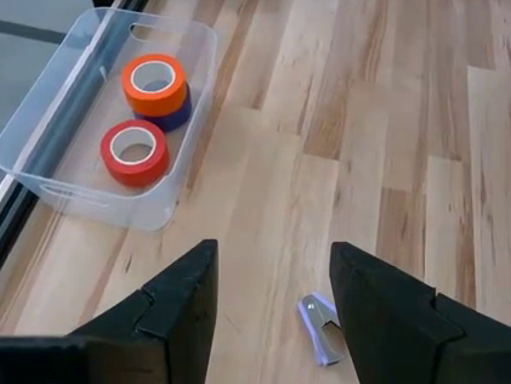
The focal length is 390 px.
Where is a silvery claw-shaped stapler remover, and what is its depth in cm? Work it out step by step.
Location: (319, 329)
Opposite edges: (311, 295), (335, 361)
Size in the image = √((335 − 311)² + (361 − 295)²) = 70 px
Real size ≈ 5.4 cm
Depth = focal length × real size / size in the image = 390 × 5.4 / 70 = 30.1 cm
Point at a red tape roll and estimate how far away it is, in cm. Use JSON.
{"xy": [135, 150], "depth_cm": 39.3}
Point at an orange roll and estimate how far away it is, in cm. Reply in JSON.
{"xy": [155, 84], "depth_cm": 39.7}
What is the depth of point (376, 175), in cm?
39.9
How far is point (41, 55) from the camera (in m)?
1.644
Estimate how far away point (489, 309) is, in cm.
33.6
